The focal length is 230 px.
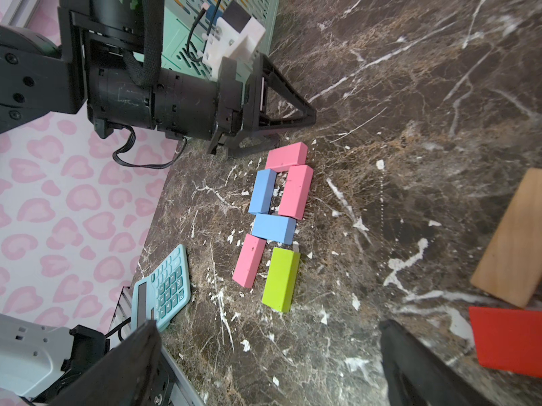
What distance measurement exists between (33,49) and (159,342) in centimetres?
20.3

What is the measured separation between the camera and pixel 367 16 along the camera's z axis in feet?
0.97

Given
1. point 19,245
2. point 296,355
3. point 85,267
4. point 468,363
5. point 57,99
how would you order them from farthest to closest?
1. point 85,267
2. point 19,245
3. point 296,355
4. point 57,99
5. point 468,363

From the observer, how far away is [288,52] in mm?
406

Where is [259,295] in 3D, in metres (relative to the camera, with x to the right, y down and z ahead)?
(-0.015, 0.108, 0.284)

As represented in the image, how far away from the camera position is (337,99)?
288 mm

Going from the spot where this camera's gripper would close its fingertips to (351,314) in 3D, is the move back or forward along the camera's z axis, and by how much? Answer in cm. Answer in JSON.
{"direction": "forward", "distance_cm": 10.6}

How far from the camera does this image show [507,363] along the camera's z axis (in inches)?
4.88

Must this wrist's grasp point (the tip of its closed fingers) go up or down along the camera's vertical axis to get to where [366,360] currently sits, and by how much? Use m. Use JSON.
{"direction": "down", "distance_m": 0.067}

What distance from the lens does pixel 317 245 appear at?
0.805 ft

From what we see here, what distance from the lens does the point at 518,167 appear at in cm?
15.4

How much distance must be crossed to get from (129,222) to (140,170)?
0.15m

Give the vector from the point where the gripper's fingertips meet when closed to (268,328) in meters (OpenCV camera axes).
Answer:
(-0.002, 0.083, 0.164)

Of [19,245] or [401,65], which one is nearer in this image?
[401,65]

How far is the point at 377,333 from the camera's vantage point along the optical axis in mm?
183

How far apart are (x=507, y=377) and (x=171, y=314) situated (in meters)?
0.41

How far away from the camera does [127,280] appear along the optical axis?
674 mm

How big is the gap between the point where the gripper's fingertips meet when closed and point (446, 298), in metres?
0.14

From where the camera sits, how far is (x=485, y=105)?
0.18 meters

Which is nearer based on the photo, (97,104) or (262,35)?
(97,104)

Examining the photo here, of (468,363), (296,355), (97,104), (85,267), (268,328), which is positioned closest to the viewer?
(468,363)

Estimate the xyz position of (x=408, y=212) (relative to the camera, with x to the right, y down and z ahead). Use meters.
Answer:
(0.115, 0.007, 0.193)

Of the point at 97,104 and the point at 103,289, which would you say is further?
the point at 103,289

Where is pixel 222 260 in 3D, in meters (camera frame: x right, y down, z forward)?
(-0.077, 0.085, 0.360)

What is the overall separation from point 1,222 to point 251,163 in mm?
602

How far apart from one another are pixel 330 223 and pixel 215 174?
0.29 m

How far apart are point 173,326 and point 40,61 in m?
0.39
